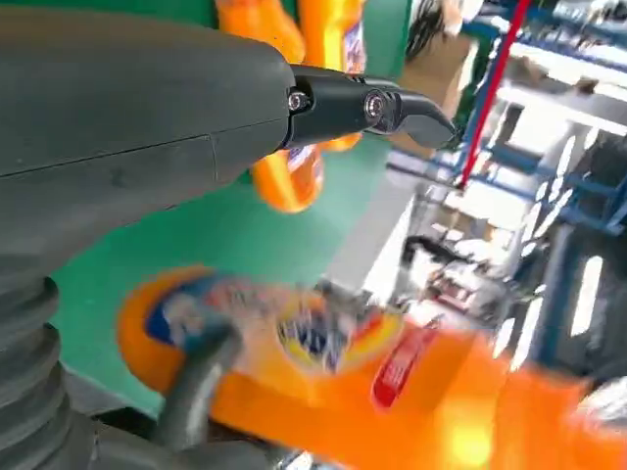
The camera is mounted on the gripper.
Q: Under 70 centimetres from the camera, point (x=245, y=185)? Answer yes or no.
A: Yes.
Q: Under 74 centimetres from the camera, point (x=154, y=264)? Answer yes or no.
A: Yes.
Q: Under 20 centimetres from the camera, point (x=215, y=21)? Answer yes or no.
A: No.
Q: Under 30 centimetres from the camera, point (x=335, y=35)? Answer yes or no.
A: No.
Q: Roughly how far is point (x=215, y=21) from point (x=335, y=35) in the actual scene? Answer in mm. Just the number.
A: 134
